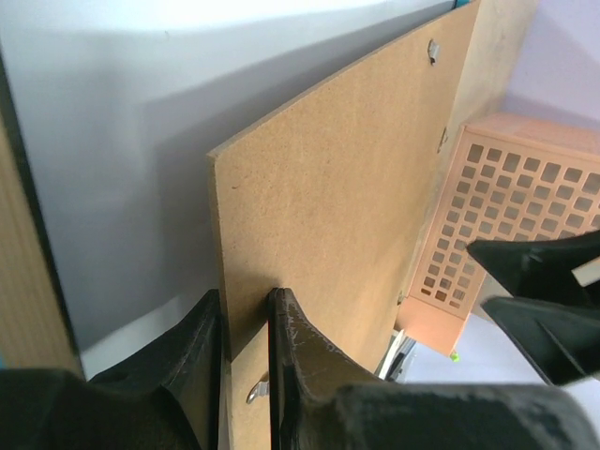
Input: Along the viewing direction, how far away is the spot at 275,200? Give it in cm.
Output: approx. 14 centimetres
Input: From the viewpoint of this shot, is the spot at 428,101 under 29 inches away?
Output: yes
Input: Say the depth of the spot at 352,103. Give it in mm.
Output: approx. 181 millimetres
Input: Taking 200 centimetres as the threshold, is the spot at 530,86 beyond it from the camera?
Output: no
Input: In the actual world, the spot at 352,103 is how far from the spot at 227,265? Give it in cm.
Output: approx. 10 centimetres
